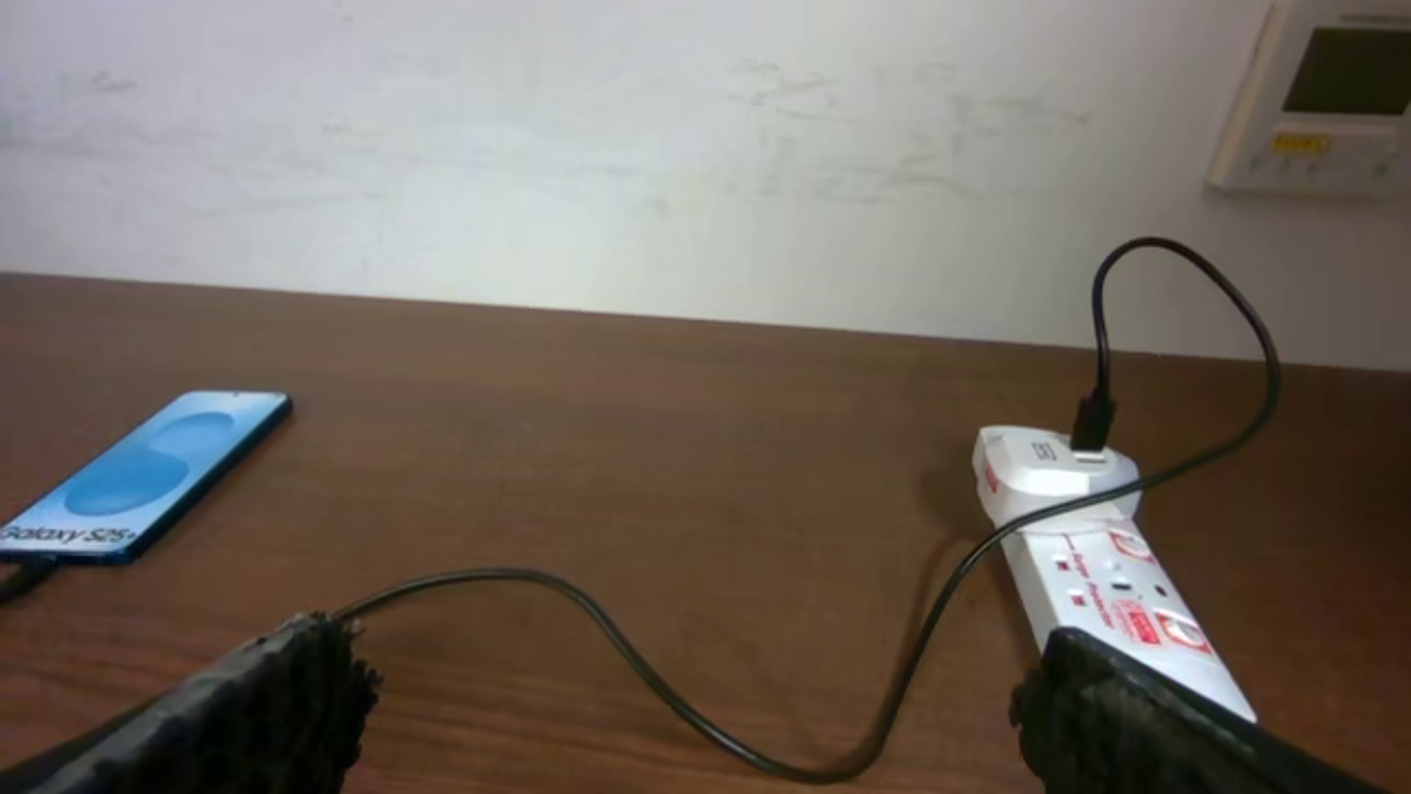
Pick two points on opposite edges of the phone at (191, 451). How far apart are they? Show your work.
Actual size ≈ 15.4 cm
Edge pixels: (49, 557), (270, 393)
Size in the image = √((270 - 49)² + (557 - 393)²) = 275 px
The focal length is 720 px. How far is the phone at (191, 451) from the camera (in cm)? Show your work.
Depth = focal length · actual size / size in the image = 720 · 15.4 / 275 = 40.3 cm
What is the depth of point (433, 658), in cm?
30.1
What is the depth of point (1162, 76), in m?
0.507
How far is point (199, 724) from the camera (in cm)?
6.6
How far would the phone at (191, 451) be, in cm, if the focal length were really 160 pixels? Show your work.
Depth = focal length · actual size / size in the image = 160 · 15.4 / 275 = 9.0 cm
